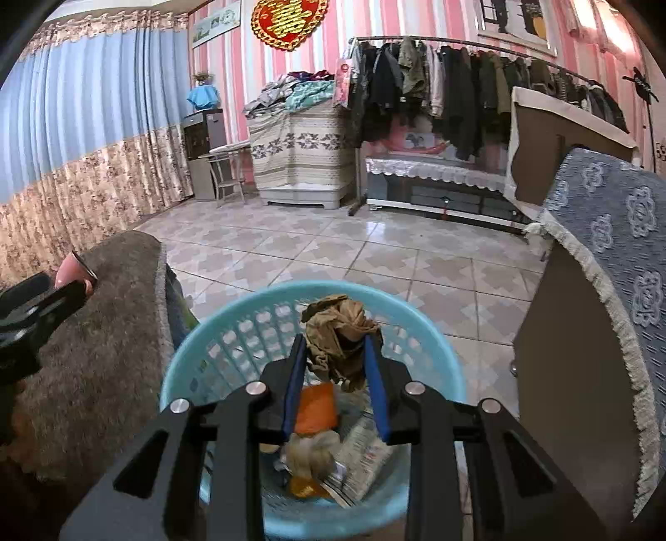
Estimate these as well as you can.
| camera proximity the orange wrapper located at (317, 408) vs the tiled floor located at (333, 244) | the orange wrapper |
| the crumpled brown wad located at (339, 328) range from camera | 0.12 metres |
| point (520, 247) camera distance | 1.38 metres |
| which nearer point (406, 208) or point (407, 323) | point (407, 323) |
